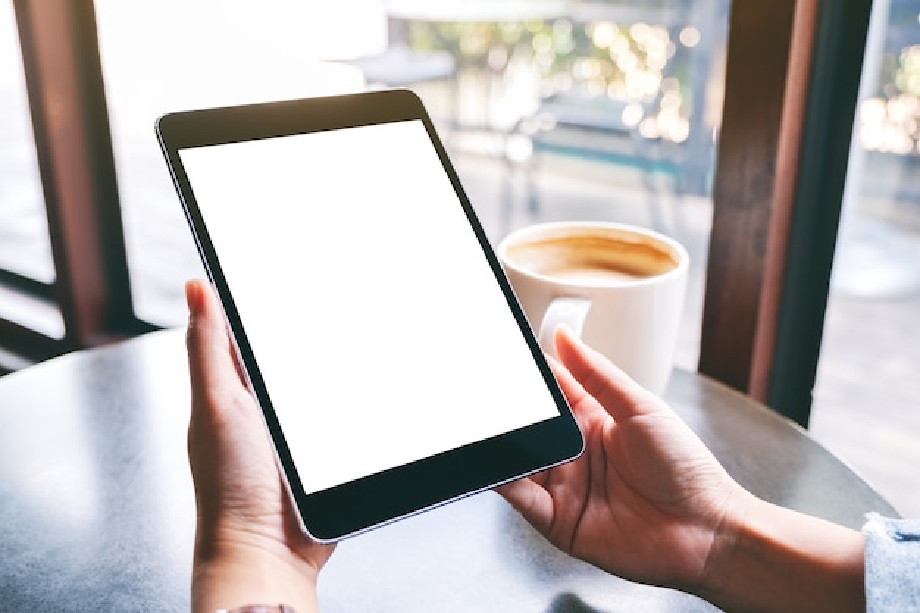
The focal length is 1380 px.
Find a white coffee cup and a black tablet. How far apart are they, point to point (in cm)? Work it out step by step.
White coffee cup: pixel (603, 290), depth ≈ 69.5 cm
Black tablet: pixel (365, 306), depth ≈ 62.1 cm
Offset in the image plane ≈ 11.5 cm
Depth offset = 69.5 - 62.1 = 7.4 cm
Total distance = sqrt(offset in the image plane^2 + depth offset^2) = sqrt(11.5^2 + 7.4^2) = 13.7 cm
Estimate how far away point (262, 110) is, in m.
0.63
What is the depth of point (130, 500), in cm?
68.9
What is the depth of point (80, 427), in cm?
75.5
